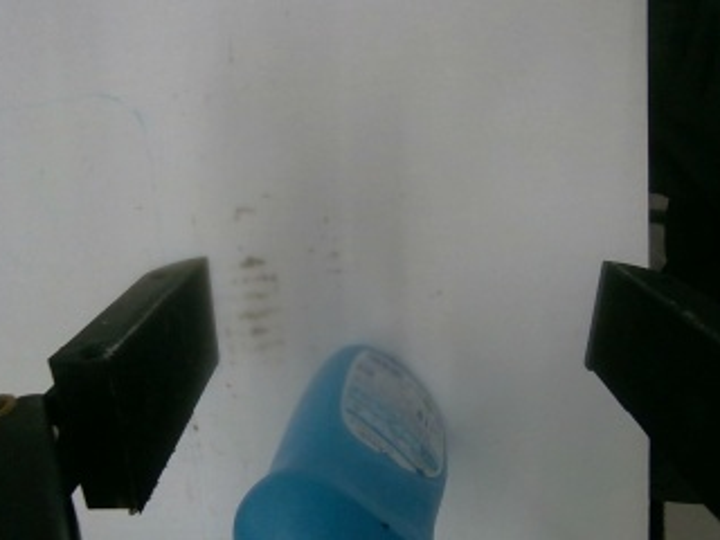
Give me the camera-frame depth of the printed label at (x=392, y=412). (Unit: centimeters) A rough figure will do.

Somewhere near 24cm.

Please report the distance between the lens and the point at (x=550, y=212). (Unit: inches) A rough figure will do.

It's about 11in away.

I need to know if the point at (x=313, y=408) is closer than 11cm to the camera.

No.

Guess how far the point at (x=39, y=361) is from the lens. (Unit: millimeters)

Estimated at 348mm.

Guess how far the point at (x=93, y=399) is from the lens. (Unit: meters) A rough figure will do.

Looks like 0.07m.

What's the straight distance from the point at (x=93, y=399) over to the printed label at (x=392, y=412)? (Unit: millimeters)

Straight line: 185mm.

